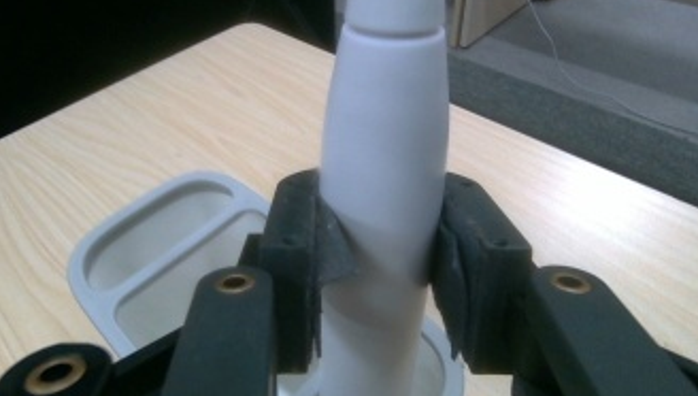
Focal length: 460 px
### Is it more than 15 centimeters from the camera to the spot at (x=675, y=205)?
yes

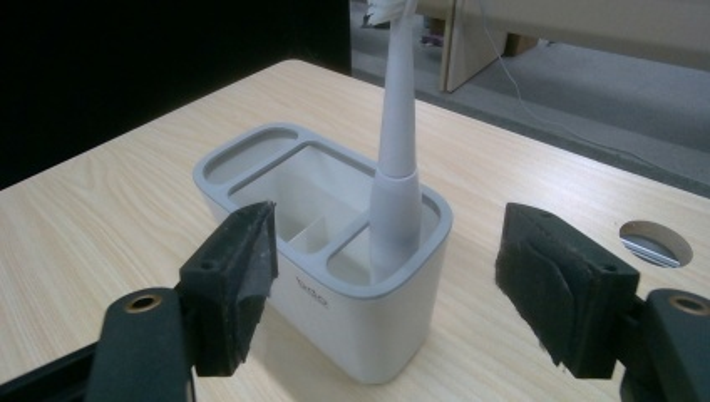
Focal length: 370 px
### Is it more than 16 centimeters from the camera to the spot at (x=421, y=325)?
yes

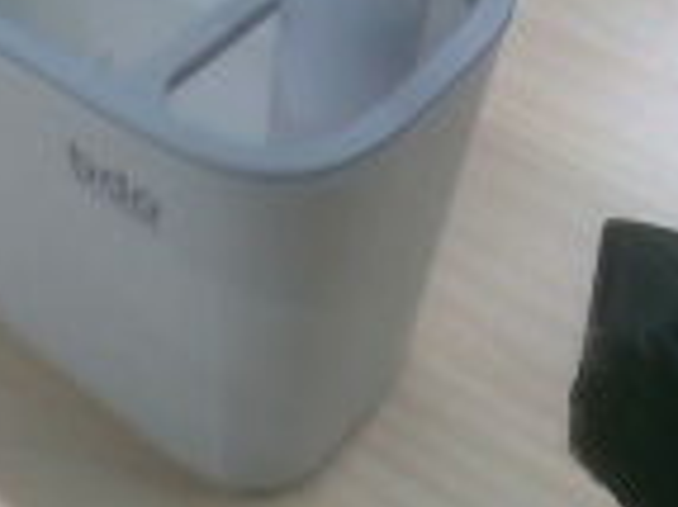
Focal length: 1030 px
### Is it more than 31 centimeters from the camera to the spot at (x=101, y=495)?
no

